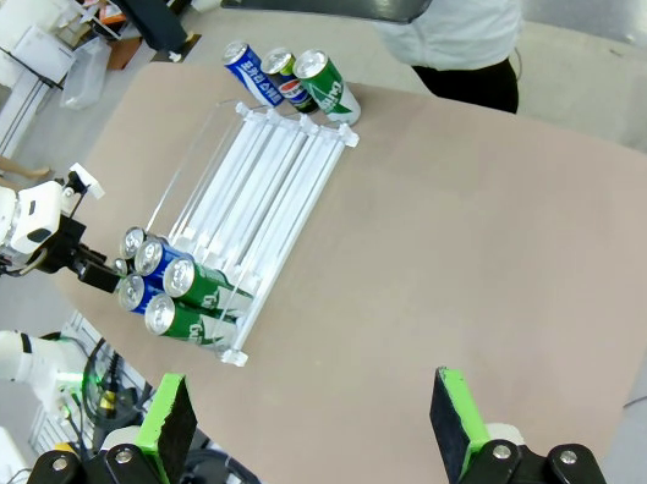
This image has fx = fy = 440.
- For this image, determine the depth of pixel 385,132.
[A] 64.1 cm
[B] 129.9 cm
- A
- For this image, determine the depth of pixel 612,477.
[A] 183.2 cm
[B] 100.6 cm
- B
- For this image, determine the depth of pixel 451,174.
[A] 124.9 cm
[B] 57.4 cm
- B
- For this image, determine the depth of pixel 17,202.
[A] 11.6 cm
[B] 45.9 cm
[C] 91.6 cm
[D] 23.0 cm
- B
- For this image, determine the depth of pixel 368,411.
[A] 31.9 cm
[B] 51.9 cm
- B
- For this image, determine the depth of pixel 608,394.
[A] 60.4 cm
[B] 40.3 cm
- B
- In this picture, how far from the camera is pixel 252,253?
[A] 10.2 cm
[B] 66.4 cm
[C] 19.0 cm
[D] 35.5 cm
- B
